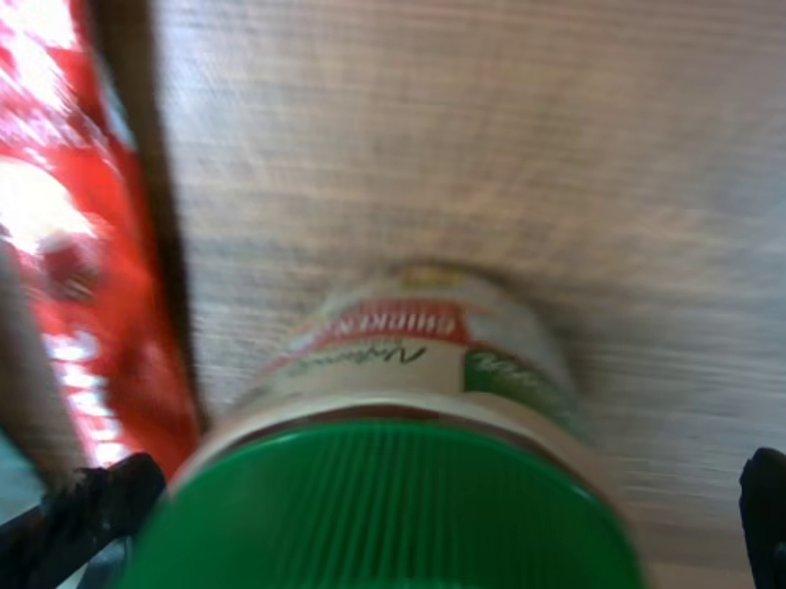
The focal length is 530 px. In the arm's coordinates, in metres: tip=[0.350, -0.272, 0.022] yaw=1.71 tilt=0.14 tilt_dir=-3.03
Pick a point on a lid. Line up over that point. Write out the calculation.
Lid: at (351, 504)
Spot straight below the gripper: (461, 393)
Gap right in the picture ≈ -0.012 m
Gap up in the picture ≈ 0.025 m, after correcting for the viewing angle (in raw pixels, the point is below the landing spot)
Picture right, in the arm's axes = (cos(yaw), sin(yaw)) = (cos(1.71), sin(1.71)) = (-0.139, 0.990)
Picture up, in the arm's axes = (-sin(yaw), cos(yaw)) = (-0.990, -0.139)
Move = gap right × picture right + gap up × picture up = -0.012 × (-0.139, 0.990) + 0.025 × (-0.990, -0.139) = (-0.023, -0.015) m
New position = tip + move = (0.350, -0.272) + (-0.023, -0.015) = (0.327, -0.287) m
Length of the move = √((-0.023)² + (-0.015)²) = 0.027 m
Lined up before moving (within 0.02 m)? 0.027 ≥ 0.02, so no
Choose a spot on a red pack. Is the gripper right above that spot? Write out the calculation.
Red pack: at (59, 164)
Spot straight below the gripper: (461, 393)
Gap right in the picture ≈ -0.075 m
Gap up in the picture ≈ 0.054 m
Picture right, in the arm's axes = (cos(yaw), sin(yaw)) = (cos(1.71), sin(1.71)) = (-0.139, 0.990)
Picture up, in the arm's axes = (-sin(yaw), cos(yaw)) = (-0.990, -0.139)
Move = gap right × picture right + gap up × picture up = -0.075 × (-0.139, 0.990) + 0.054 × (-0.990, -0.139) = (-0.043, -0.082) m
New position = tip + move = (0.350, -0.272) + (-0.043, -0.082) = (0.307, -0.354) m
Length of the move = √((-0.043)² + (-0.082)²) = 0.093 m
Lined up (within 0.02 m)? 0.093 ≥ 0.02, so no
